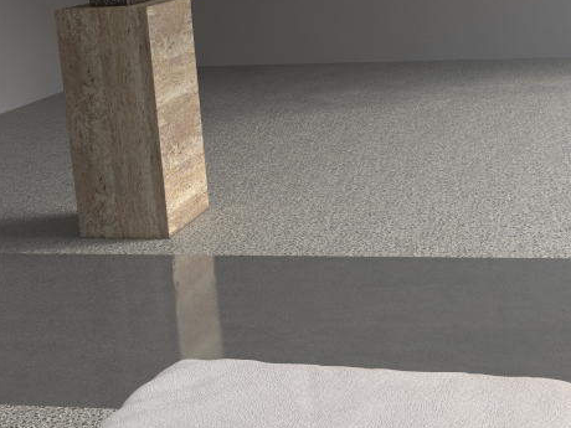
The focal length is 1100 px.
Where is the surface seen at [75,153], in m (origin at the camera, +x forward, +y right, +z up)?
(3.40, -0.63, 0.19)

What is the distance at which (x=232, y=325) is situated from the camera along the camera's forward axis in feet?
8.72

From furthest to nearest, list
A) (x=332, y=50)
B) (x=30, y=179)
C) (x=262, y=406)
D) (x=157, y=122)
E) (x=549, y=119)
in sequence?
1. (x=332, y=50)
2. (x=549, y=119)
3. (x=30, y=179)
4. (x=157, y=122)
5. (x=262, y=406)

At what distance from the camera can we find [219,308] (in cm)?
278

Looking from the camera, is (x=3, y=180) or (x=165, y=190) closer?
(x=165, y=190)

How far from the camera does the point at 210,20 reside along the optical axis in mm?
6888

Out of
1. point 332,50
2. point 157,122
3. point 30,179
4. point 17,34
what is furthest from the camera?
point 332,50

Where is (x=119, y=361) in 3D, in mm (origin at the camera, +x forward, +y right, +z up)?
(2519, -358, -320)

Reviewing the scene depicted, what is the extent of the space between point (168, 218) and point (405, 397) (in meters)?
2.66

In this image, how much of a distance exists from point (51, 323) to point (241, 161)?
1633mm

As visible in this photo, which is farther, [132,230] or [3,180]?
[3,180]

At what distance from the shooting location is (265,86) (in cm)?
604

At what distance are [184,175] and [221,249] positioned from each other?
359 mm

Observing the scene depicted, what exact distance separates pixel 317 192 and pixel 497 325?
1.36 m

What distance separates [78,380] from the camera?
8.02 feet

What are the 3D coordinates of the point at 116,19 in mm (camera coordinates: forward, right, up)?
(3243, -490, 567)

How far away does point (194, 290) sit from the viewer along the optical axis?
2920 mm

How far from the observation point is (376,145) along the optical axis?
173 inches

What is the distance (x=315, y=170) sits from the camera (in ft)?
13.4

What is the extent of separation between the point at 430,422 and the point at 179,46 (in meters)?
2.82

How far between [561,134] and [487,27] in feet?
7.23

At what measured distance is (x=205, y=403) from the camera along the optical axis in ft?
2.56

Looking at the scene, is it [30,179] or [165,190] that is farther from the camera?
[30,179]
